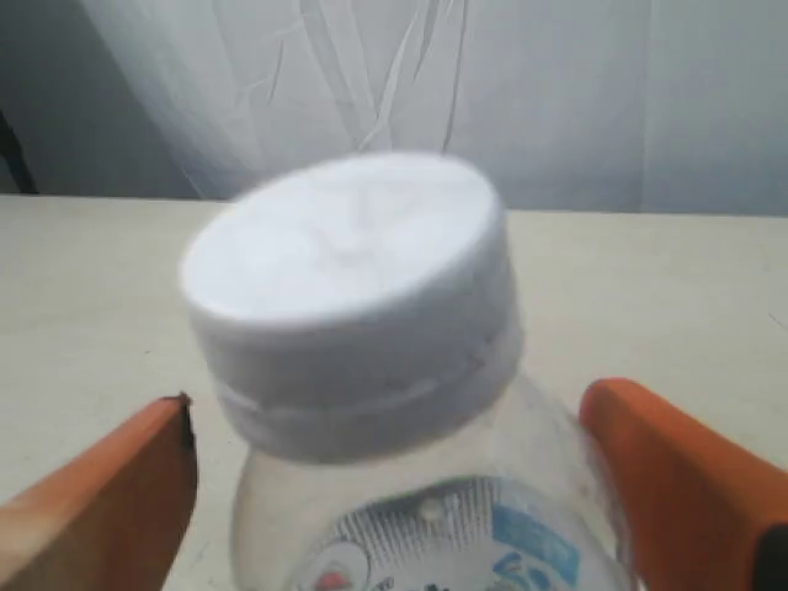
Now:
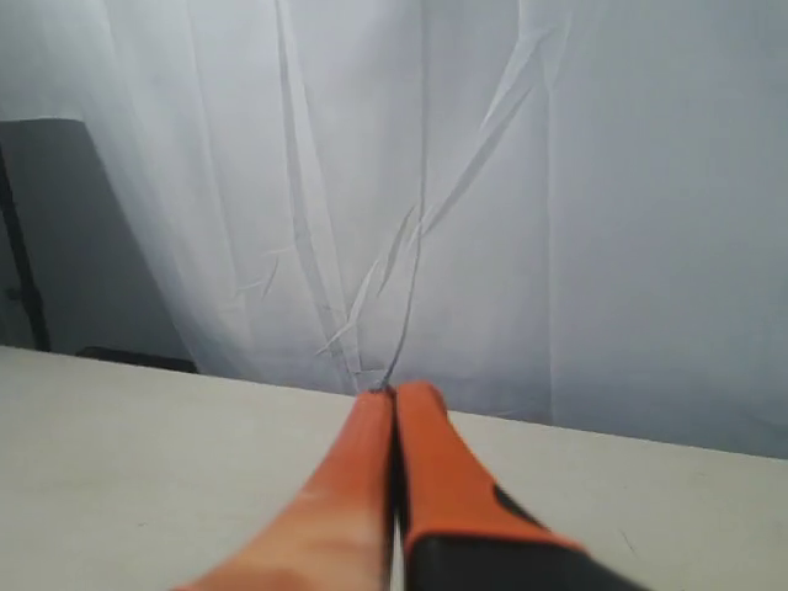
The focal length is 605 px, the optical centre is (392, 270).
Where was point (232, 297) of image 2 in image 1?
[232, 105]
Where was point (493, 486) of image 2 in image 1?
on the gripper
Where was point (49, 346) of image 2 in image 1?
[36, 191]
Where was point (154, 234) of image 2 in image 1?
[128, 32]
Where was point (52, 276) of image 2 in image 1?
[22, 108]
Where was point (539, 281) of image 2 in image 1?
[636, 23]
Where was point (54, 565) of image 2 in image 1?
[41, 404]
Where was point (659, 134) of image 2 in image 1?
out of view
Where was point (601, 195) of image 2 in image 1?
out of view
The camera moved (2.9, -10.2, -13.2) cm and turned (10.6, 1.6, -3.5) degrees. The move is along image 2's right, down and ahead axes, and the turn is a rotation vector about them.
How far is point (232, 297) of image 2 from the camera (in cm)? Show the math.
In image 1: (232, 105)
Lens distortion: small
Corrected for the turn = (232, 105) rotated by (-10.6, -1.6, 3.5) degrees = (226, 210)
Parallax in y = 210 - 297 = -87 px
Pixels from centre = 210 - 270 = -60 px
Depth = (focal length * move down - pixels from centre * move ahead) / parallax = (605 * (-10.2) - (-60) * (-13.2)) / (-87) = (-6171 - 792) / (-87) = -6963 / (-87) = 80.0 cm
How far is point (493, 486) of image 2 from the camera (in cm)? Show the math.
In image 1: it moves with the camera, so can't triangulate
Depth: about 8.2 cm
